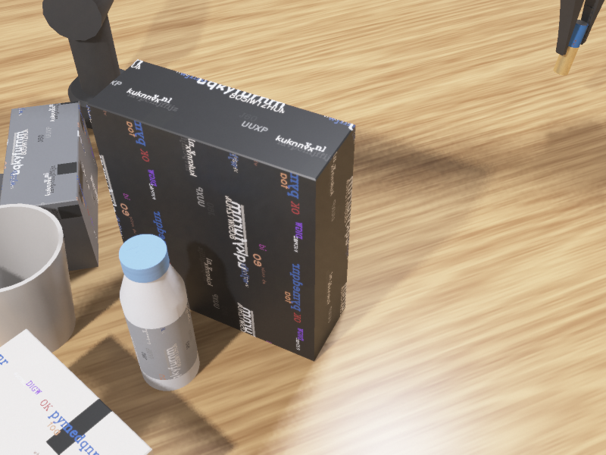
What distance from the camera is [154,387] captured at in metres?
0.543

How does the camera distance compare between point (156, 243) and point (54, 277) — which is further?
point (54, 277)

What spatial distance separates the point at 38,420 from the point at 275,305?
17.6 centimetres

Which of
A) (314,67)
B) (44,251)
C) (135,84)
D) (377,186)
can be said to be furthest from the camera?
(314,67)

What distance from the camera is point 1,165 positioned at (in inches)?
28.23

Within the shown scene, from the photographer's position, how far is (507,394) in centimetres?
53.8

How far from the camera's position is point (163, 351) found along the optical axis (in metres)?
0.506

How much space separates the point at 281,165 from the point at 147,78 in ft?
0.420

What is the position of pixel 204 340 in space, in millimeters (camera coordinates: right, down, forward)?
(-77, 88, 573)

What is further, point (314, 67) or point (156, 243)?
point (314, 67)

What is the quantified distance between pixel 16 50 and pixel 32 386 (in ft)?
1.748

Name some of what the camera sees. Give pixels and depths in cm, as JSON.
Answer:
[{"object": "battery", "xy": [571, 49], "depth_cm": 67.8}, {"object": "bottle", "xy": [157, 314], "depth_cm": 47.7}]

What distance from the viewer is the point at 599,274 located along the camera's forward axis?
61.6cm

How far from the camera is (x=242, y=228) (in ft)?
1.597

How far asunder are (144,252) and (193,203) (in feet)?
0.170

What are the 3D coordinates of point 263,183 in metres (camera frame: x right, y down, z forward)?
(-0.024, -0.027, 0.447)

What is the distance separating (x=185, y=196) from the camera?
0.492 meters

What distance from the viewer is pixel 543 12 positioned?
0.909 metres
